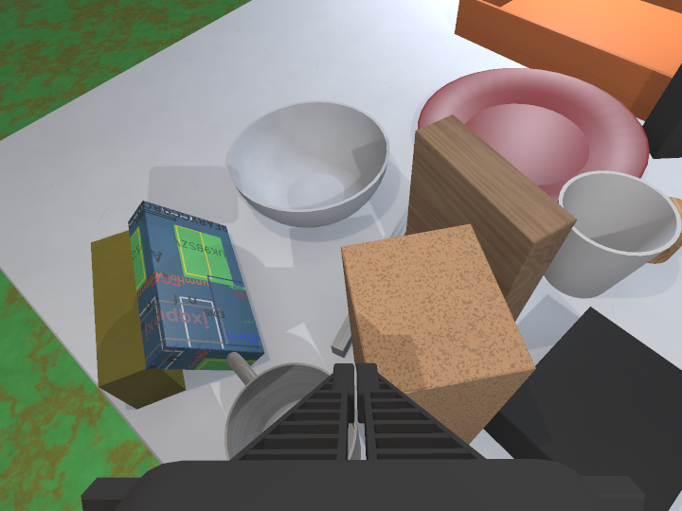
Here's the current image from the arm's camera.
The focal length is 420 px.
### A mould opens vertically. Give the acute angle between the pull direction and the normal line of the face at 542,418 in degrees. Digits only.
0

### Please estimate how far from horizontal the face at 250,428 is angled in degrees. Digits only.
90

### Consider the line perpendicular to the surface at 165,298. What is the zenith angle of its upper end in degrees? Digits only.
49

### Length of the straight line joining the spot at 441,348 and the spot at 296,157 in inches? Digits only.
13.6

